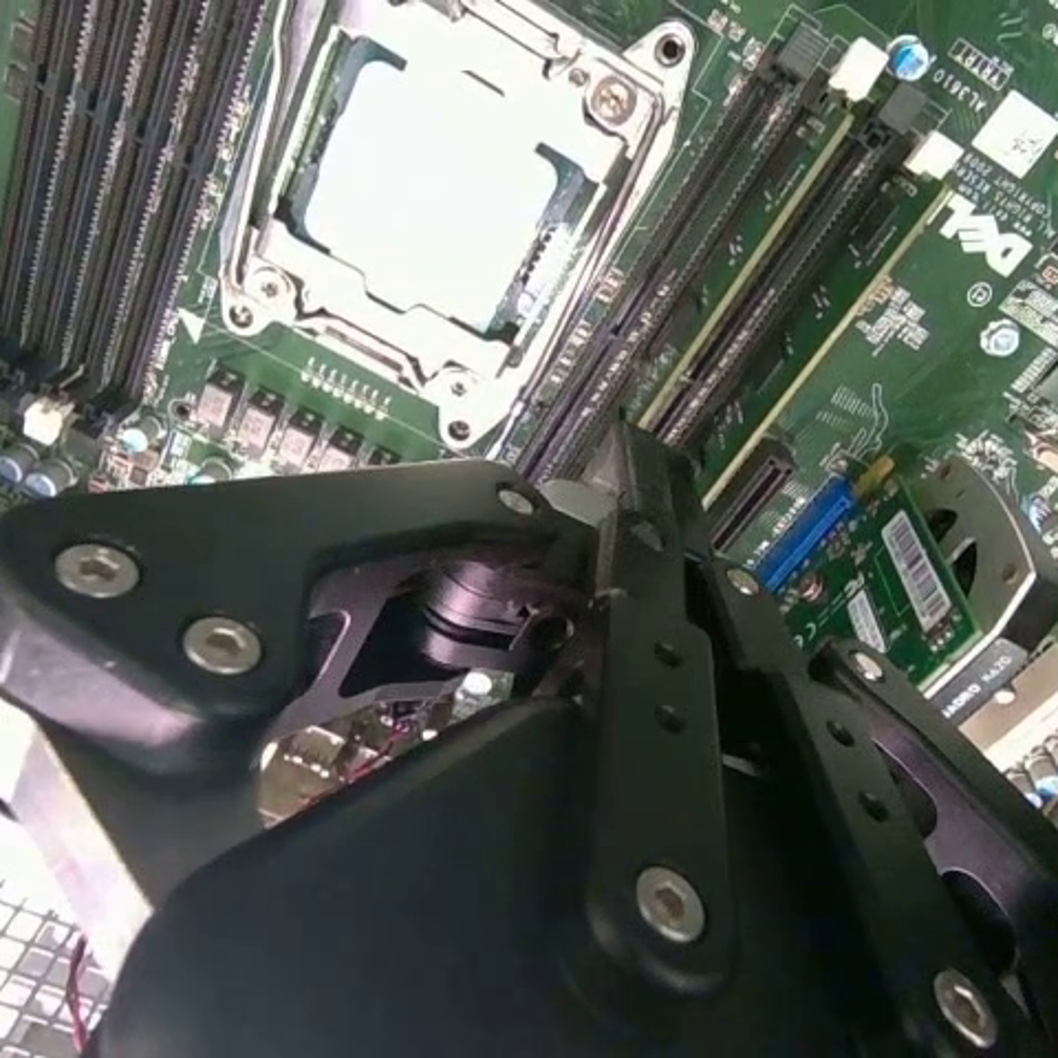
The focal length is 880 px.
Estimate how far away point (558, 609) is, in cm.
11.6
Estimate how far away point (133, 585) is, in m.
0.073
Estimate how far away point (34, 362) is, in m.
0.203
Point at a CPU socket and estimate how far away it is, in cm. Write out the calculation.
Position in the image: (455, 159)
Edges: (248, 152), (613, 248)
Size in the image = √((613 − 248)² + (248 − 152)²) = 377 px
Physical size ≈ 7.7 cm
Depth = focal length × physical size ÷ size in the image = 880 × 7.7 ÷ 377 = 18.0 cm
